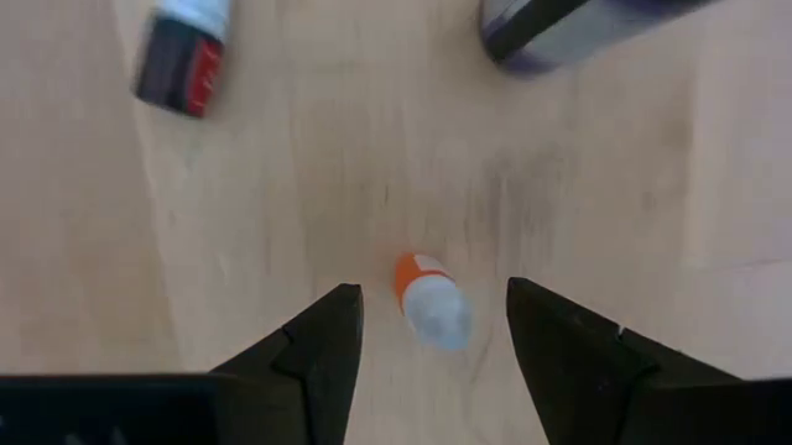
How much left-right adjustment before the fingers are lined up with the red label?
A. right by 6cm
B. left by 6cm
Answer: B
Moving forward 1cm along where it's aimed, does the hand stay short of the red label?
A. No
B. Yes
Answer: B
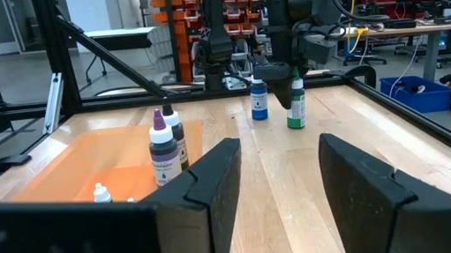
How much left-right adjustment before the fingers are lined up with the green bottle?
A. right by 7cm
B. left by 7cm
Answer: A
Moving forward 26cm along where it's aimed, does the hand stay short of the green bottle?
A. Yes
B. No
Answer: A
